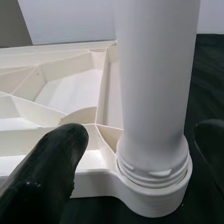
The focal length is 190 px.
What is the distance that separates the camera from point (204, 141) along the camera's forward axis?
0.083m

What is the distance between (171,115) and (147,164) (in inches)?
1.17

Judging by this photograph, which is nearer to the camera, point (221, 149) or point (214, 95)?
point (221, 149)

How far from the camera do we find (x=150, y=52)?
0.069m

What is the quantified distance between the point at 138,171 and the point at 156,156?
0.013 meters

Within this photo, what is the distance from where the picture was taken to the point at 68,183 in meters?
0.072

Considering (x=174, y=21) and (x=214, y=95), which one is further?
(x=214, y=95)

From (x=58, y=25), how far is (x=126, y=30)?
462mm

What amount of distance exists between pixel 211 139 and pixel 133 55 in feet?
0.163

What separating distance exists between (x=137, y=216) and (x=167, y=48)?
0.333ft

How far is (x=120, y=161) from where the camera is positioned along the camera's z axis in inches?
4.26

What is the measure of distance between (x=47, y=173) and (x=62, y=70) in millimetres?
261

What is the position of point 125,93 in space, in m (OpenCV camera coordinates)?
(0.006, -0.008, 0.084)

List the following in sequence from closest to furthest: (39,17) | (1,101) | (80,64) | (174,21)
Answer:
1. (174,21)
2. (1,101)
3. (80,64)
4. (39,17)

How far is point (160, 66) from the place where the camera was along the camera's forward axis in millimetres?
71

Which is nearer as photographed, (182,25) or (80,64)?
(182,25)

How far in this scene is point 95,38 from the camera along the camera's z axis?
47.4 centimetres

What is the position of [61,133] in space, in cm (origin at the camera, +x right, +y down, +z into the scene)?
(-2.1, 0.9, 8.1)

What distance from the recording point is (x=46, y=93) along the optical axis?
0.885ft

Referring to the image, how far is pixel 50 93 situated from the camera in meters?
0.268

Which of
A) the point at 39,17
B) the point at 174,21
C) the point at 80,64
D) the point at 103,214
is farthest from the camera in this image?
the point at 39,17

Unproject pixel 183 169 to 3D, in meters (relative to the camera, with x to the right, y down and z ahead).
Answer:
(0.039, 0.032, 0.100)

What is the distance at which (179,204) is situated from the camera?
11.7 cm
